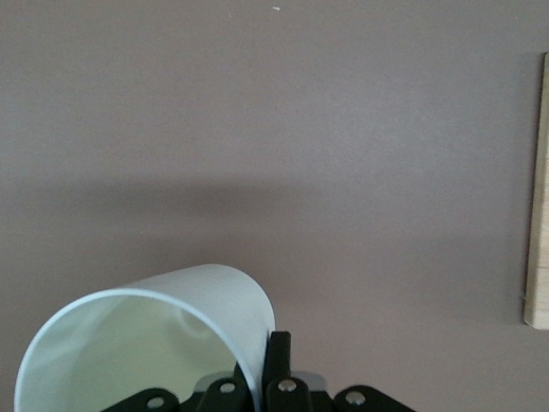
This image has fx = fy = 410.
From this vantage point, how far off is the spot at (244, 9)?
about 13 in
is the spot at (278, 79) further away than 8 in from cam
yes
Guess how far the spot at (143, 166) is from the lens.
about 14 in
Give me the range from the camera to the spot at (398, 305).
about 14 in
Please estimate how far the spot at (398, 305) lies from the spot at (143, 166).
about 10 in
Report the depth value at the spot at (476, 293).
about 14 in
